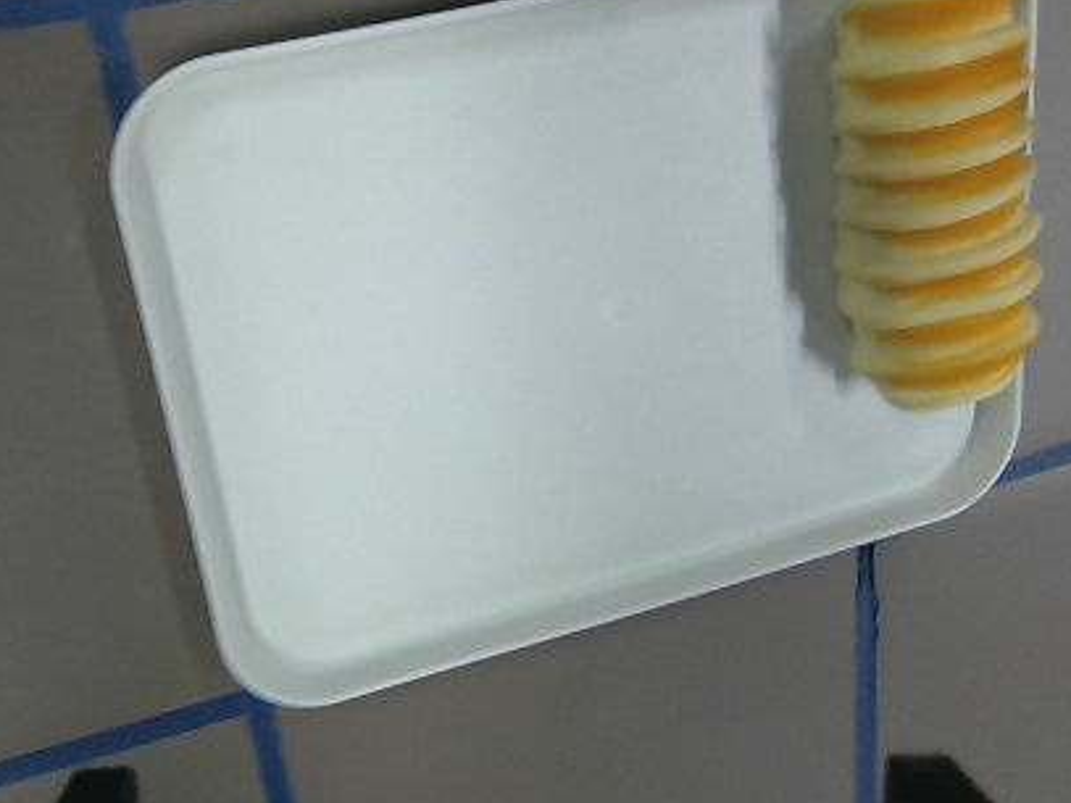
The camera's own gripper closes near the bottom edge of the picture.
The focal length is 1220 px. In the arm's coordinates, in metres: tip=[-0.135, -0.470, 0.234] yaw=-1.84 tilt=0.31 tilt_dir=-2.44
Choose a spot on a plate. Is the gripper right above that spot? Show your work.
Plate: pixel (488, 280)
Where the gripper would land: (251, 328)
Offset right in the picture ≈ 0.077 m
Offset up in the picture ≈ 0.009 m
Picture right, in the arm's axes = (cos(yaw), sin(yaw)) = (cos(-1.84), sin(-1.84)) = (-0.266, -0.964)
Picture up, in the arm's axes = (-sin(yaw), cos(yaw)) = (0.964, -0.266)
Move = offset right · picture right + offset up · picture up = 0.077 · (-0.266, -0.964) + 0.009 · (0.964, -0.266) = (-0.012, -0.077) m
Goal = tip + move = (-0.135, -0.470) + (-0.012, -0.077) = (-0.147, -0.547) m
Distance to move = √((-0.012)² + (-0.077)²) = 0.078 m
Lined up (within 0.02 m)? 0.078 ≥ 0.02, so no
